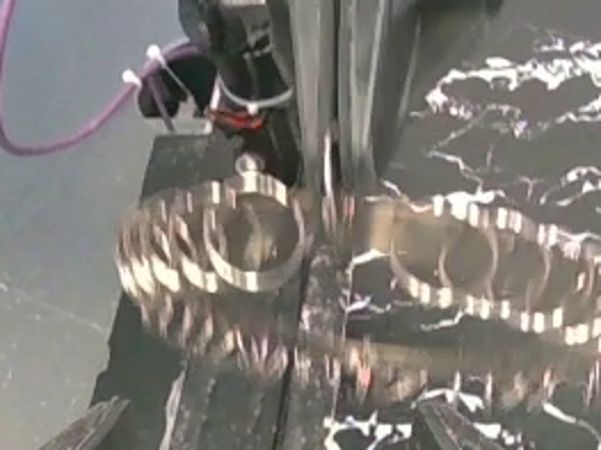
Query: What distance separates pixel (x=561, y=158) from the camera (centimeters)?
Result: about 58.2 cm
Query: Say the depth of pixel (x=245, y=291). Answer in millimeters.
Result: about 176 mm
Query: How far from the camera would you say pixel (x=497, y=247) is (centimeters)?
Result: about 18.1 cm
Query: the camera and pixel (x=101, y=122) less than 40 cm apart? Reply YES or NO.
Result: NO
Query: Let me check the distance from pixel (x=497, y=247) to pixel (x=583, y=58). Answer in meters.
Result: about 0.485 m
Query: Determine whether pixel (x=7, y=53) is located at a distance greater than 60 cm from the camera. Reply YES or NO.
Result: YES
